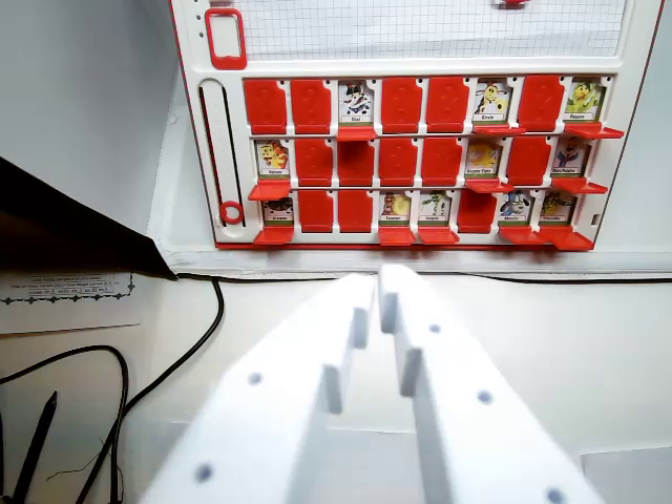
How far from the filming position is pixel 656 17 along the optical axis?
0.222 m

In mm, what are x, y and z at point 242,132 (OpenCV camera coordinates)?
(-70, -77, 265)

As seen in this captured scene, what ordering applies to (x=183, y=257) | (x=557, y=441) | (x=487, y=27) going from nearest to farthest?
(x=487, y=27) < (x=557, y=441) < (x=183, y=257)

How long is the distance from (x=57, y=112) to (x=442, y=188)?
0.255 meters

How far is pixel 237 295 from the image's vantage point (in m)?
0.307

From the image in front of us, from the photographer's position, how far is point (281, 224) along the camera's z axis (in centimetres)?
30.0

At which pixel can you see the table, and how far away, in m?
[588,357], 0.285 m

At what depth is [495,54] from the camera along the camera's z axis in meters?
0.240

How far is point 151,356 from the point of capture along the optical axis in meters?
0.286

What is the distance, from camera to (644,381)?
0.913 ft

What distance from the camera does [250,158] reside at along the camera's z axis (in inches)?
10.79

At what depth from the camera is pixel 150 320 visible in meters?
0.297

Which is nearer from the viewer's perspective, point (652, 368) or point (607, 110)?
point (607, 110)

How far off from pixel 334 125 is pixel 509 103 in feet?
0.405

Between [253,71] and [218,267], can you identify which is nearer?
[253,71]

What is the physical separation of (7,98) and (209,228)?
16.5cm

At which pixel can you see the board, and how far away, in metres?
(410, 126), 0.259 metres

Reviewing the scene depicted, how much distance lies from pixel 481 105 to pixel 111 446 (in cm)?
35.7

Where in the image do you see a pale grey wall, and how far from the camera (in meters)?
(84, 84), 0.235 meters

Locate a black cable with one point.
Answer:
[219,306]

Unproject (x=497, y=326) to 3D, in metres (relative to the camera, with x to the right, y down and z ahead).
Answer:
(0.129, 0.071, 0.294)
